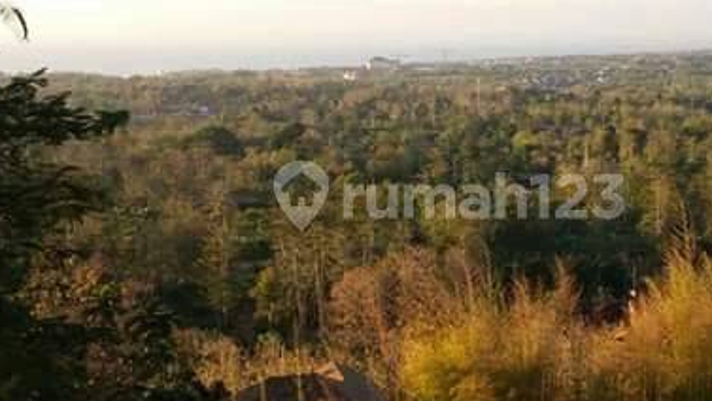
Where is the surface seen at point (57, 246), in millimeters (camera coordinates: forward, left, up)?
(4286, 1189, -185)

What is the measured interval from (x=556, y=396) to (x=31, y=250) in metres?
4.87

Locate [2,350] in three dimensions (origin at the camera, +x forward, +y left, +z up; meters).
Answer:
(3.55, 1.16, -0.50)

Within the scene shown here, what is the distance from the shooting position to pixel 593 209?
25.6m

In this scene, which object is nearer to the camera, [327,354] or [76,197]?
[76,197]

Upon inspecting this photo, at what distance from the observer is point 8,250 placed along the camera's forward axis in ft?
12.1

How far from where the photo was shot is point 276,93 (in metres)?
60.3

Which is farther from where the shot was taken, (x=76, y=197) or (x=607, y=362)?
(x=607, y=362)

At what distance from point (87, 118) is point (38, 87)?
29 cm

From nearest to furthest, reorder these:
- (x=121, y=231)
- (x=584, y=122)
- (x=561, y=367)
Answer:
(x=561, y=367)
(x=121, y=231)
(x=584, y=122)

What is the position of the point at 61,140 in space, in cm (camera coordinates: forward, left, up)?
(382, 105, 21)

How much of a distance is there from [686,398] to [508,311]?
1629 millimetres

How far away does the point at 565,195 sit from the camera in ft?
84.1

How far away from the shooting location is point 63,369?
390cm

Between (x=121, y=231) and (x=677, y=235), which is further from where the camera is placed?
(x=677, y=235)

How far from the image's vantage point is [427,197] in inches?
950

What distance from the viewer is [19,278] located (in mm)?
3763

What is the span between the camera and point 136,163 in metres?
24.8

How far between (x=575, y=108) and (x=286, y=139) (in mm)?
21409

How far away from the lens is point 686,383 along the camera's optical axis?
805 cm

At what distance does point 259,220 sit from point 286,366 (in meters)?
11.7

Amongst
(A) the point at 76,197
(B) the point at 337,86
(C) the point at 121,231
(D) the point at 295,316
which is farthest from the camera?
(B) the point at 337,86

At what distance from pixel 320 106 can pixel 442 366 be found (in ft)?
147
